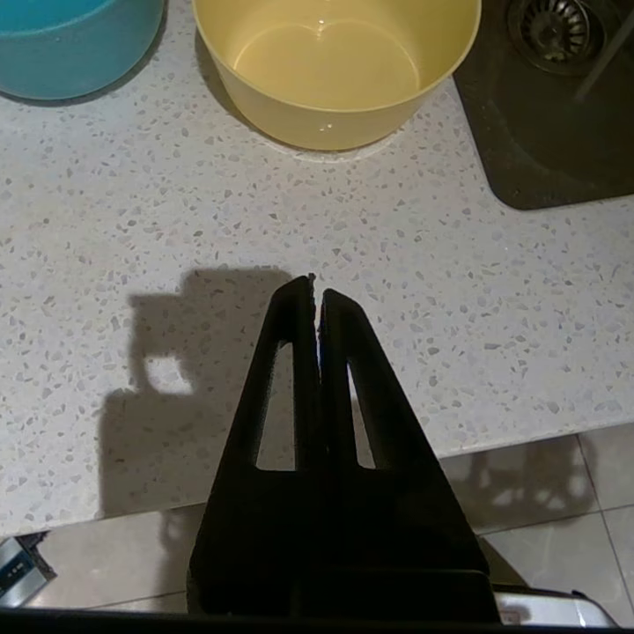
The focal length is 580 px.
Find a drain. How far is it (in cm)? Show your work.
Position in the image: (556, 32)
Edge pixels: (510, 37), (604, 37)
Size in the image = 604 - 510 = 94 px
Actual size ≈ 5.1 cm
Distance = focal length · actual size / size in the image = 580 · 5.1 / 94 = 31.5 cm
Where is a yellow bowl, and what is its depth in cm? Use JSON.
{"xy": [334, 64], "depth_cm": 29.6}
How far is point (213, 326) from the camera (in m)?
0.255
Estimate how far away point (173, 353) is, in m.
0.251
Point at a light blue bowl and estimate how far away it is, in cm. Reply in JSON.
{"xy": [47, 49], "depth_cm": 24.2}
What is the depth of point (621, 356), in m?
0.255
